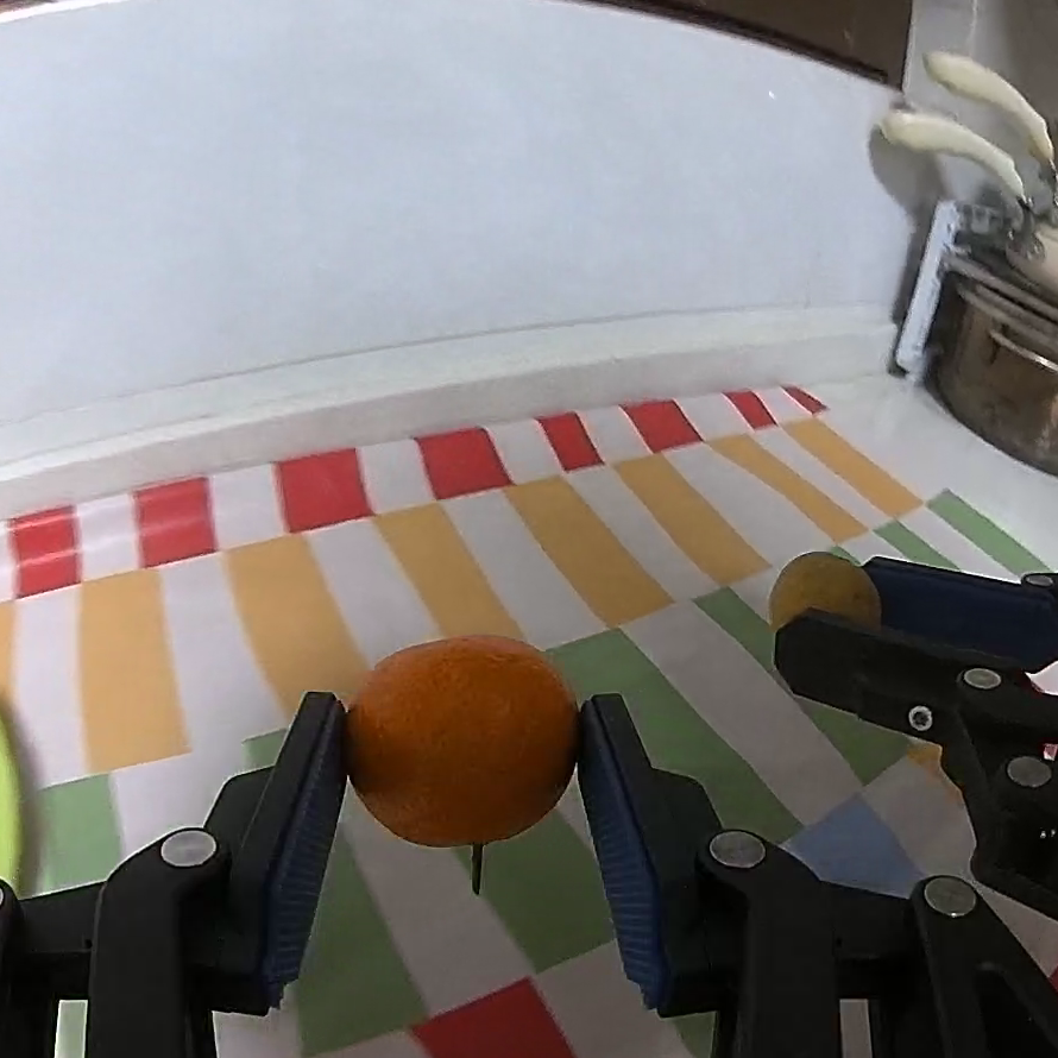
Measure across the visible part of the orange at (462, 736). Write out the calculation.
Physical span ~ 3.3 cm
Opposite edges: (462, 638), (462, 844)
Span in pixels = 844 - 638 = 206 px
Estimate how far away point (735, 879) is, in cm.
7.0
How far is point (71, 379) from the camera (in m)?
0.298
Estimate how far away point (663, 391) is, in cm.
44.8
